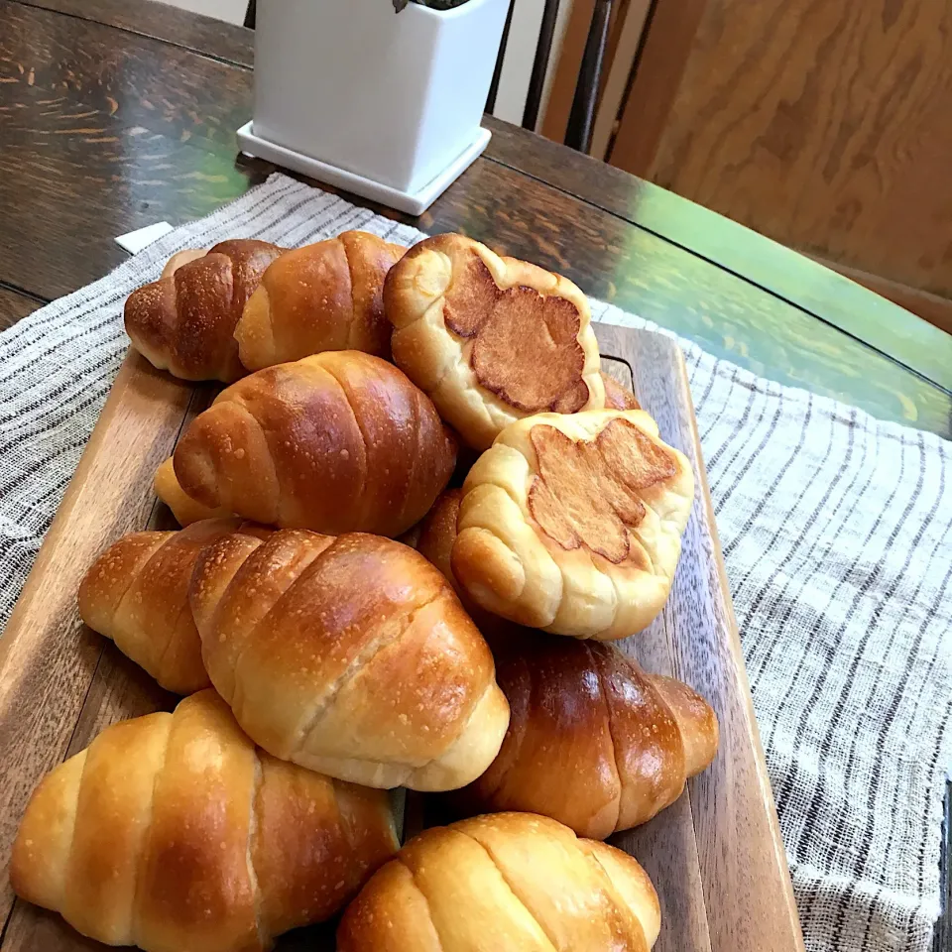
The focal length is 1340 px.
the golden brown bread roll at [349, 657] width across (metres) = 0.071
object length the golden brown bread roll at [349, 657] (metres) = 0.103
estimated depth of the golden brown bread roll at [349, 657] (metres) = 0.385
